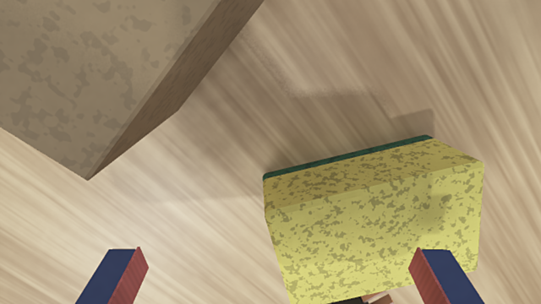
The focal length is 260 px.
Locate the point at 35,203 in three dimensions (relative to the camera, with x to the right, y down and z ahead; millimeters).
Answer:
(-132, 29, 148)

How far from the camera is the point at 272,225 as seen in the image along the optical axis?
11.4cm

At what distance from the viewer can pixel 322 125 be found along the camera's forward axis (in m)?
0.14

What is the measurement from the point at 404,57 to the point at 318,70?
43 mm

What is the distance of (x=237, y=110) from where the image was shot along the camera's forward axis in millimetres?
135

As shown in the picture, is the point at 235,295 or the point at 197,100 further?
the point at 235,295

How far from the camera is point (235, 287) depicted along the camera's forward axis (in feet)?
0.59

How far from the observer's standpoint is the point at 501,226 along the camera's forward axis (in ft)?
0.56

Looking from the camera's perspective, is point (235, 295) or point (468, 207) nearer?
point (468, 207)

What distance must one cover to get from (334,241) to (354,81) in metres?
0.08

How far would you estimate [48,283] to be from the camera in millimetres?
169

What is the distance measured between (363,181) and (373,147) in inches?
1.42

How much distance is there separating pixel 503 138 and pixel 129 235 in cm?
22.5

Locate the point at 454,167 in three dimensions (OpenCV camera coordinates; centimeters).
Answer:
(7.7, 0.7, 11.0)

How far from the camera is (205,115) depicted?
135 mm

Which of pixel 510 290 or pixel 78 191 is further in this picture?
pixel 510 290

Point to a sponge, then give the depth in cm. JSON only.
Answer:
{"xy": [371, 217], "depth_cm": 11.5}

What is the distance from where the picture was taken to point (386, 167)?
0.12 metres
